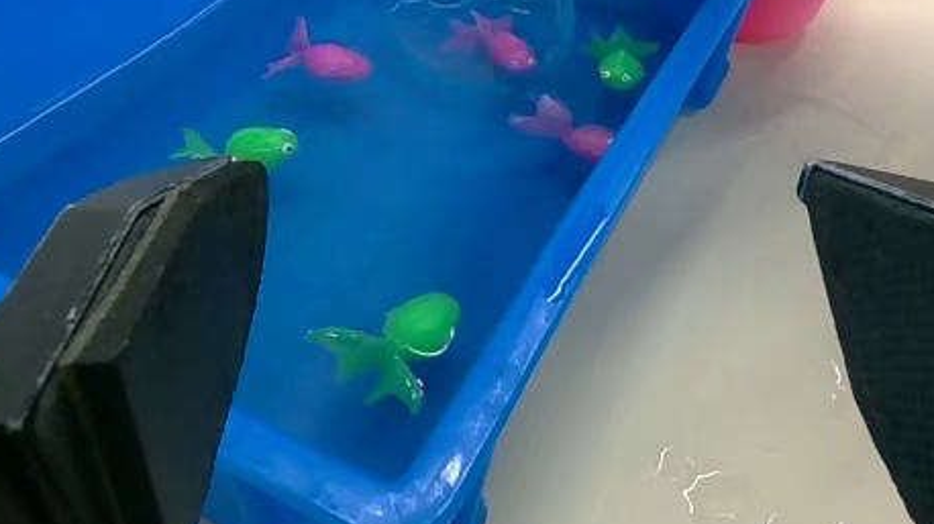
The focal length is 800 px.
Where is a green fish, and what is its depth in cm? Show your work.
Pixel: (419, 325)
Opposite edges: (383, 322), (413, 413)
Size in the image = √((413 - 383)² + (413 - 322)²) = 96 px
Real size ≈ 2.7 cm
Distance from the camera = focal length · real size / size in the image = 800 · 2.7 / 96 = 22.5 cm
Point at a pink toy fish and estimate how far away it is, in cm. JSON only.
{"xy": [549, 121], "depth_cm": 29.8}
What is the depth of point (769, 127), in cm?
34.2
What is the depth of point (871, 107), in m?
0.37
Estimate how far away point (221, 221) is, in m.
0.08
